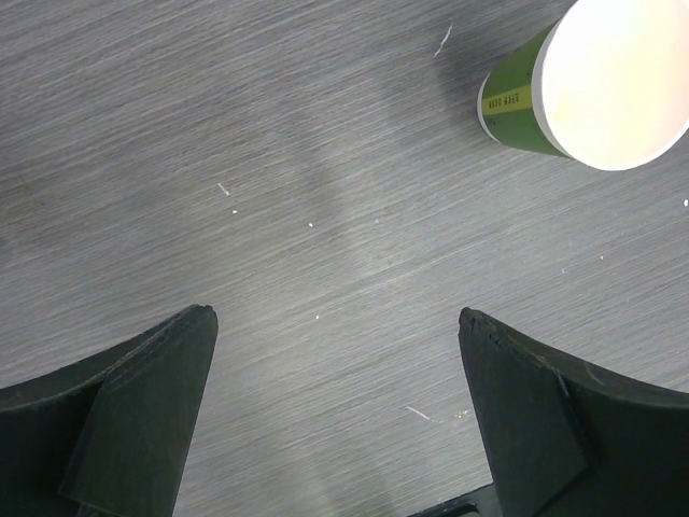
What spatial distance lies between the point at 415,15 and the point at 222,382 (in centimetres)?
30.6

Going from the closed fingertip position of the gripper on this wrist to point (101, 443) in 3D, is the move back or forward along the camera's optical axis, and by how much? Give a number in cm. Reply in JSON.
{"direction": "back", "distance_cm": 7.1}

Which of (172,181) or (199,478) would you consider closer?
(172,181)

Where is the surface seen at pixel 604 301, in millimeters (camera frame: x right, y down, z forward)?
(219, 34, 355)

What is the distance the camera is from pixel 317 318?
0.331 metres

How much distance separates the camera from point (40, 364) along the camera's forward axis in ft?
1.041

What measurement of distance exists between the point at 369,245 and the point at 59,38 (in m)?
0.246

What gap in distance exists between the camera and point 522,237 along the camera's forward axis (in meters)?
0.333

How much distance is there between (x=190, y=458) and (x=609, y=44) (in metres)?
0.399

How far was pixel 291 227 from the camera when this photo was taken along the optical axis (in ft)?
1.024

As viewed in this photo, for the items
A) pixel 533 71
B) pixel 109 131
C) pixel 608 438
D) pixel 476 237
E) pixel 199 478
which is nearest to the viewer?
pixel 608 438

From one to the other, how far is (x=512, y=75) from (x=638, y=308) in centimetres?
24.8

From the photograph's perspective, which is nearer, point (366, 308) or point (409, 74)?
point (409, 74)

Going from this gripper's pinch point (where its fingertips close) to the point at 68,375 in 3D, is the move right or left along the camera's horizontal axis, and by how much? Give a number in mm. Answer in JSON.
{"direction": "left", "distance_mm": 52}

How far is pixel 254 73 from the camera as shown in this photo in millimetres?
285

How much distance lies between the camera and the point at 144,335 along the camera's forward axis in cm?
10.9

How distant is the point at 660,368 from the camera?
377 millimetres

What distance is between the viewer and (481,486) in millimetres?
388

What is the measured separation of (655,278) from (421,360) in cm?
21.1

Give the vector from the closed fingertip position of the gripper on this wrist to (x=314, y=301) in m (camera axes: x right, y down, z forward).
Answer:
(-0.020, 0.013, 0.179)

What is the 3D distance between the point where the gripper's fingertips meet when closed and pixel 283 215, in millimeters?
173

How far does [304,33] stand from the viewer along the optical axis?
282 millimetres

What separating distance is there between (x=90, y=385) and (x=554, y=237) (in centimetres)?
33.9

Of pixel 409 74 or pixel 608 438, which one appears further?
pixel 409 74

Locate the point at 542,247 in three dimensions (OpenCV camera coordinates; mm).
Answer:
(157, -11, 337)

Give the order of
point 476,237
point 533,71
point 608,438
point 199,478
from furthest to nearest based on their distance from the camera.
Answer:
1. point 199,478
2. point 476,237
3. point 533,71
4. point 608,438

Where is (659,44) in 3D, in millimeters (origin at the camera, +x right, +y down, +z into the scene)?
(150, -103, 200)
